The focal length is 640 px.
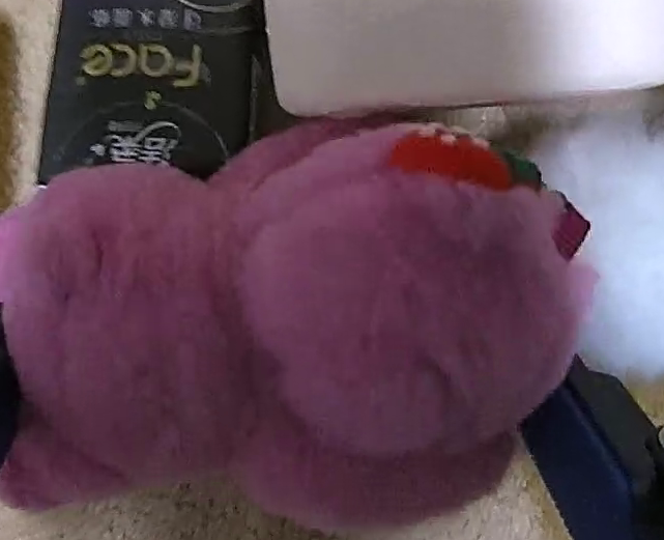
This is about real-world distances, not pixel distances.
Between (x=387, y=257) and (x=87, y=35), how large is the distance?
9.0 centimetres

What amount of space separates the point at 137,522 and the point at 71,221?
0.087 m

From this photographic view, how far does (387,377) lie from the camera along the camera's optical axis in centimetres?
7.8

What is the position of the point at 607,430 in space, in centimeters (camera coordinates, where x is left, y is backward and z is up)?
(-3.8, -8.2, -2.4)

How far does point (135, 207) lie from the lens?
89 millimetres

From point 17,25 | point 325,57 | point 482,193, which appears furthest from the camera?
point 17,25

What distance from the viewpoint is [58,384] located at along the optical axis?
0.086m

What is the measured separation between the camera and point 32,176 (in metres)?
0.143

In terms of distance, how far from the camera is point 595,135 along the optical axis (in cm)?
11.2

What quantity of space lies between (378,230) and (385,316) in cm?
1.0

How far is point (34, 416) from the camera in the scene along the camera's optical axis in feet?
0.302

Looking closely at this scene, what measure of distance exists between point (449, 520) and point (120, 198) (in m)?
0.107

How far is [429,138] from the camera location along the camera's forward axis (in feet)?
0.247

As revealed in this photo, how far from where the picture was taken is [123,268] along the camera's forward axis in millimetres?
86

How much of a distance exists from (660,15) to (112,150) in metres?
0.107

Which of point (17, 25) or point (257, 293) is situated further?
point (17, 25)

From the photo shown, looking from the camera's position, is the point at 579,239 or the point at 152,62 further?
the point at 152,62

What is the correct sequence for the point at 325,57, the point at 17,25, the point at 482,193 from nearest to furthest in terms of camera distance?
1. the point at 482,193
2. the point at 325,57
3. the point at 17,25

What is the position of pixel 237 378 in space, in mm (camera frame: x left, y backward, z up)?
(12, -85, -15)

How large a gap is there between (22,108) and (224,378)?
0.333 ft

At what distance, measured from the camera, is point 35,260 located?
8.6cm

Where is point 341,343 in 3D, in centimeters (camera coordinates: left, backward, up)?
(-0.1, -7.8, -0.9)

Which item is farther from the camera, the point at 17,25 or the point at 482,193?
the point at 17,25
